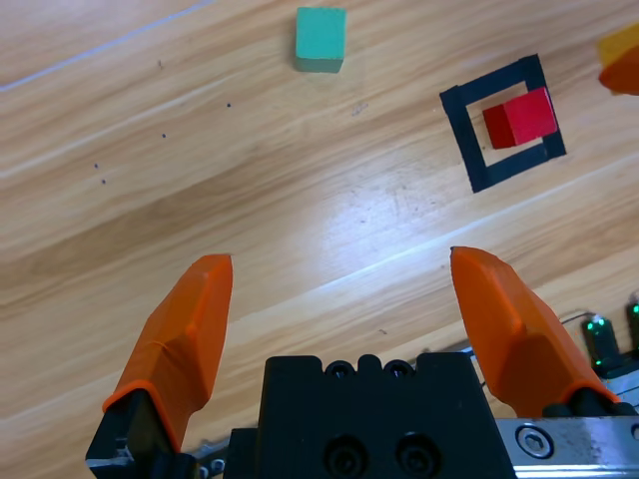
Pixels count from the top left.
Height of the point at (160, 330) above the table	29 cm
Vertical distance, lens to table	38 cm
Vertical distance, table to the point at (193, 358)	29 cm
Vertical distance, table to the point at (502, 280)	28 cm
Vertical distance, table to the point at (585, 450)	32 cm
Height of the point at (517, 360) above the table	29 cm
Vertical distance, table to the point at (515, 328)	29 cm
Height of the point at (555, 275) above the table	0 cm
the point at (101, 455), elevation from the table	32 cm
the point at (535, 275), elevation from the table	0 cm
